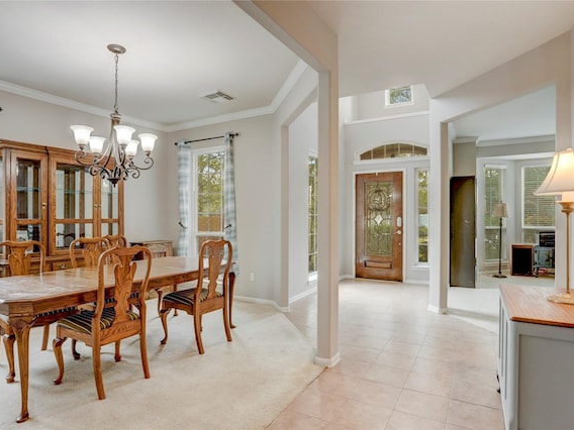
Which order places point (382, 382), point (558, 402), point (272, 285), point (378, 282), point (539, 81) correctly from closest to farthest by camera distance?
1. point (558, 402)
2. point (382, 382)
3. point (539, 81)
4. point (272, 285)
5. point (378, 282)

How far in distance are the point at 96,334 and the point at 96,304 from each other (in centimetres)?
21

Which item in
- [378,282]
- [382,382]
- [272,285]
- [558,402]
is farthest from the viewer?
[378,282]

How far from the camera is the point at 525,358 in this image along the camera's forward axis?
1.65m

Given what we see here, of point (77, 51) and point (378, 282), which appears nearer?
point (77, 51)

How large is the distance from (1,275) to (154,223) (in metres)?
2.37

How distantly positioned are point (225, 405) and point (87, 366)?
4.62 ft

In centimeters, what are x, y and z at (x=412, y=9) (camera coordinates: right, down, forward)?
(95, -155, 257)

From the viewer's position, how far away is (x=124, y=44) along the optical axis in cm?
315

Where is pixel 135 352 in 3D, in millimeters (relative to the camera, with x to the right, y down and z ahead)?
(-1385, 1268, 3207)

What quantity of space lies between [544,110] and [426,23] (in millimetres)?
3224

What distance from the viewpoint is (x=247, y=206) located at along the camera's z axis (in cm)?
516

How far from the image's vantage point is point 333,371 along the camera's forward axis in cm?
277

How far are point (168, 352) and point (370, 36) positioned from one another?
336cm

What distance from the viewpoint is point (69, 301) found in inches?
94.5

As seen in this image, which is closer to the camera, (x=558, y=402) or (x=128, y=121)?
(x=558, y=402)

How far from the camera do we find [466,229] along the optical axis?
19.4ft

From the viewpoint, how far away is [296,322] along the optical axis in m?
4.13

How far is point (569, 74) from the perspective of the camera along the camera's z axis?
9.36ft

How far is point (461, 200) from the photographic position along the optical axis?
19.8 feet

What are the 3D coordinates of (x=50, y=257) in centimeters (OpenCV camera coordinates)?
(-276, 50, 409)

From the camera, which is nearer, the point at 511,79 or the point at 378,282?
the point at 511,79

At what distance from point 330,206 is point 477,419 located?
175 cm
